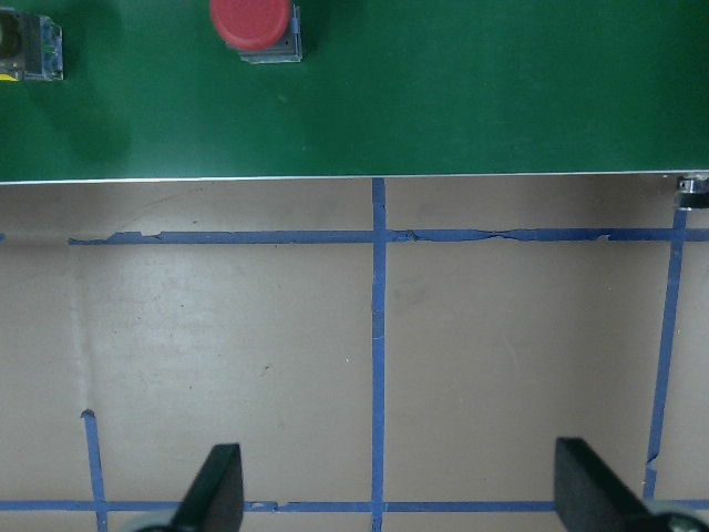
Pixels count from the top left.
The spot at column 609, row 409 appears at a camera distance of 43.7 centimeters.
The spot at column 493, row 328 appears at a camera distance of 42.3 centimeters.
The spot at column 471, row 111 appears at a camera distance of 32.1 centimeters.
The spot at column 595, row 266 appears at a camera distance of 41.2 centimeters.
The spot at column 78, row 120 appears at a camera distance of 32.6 centimeters.
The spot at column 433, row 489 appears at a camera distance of 45.2 centimeters.
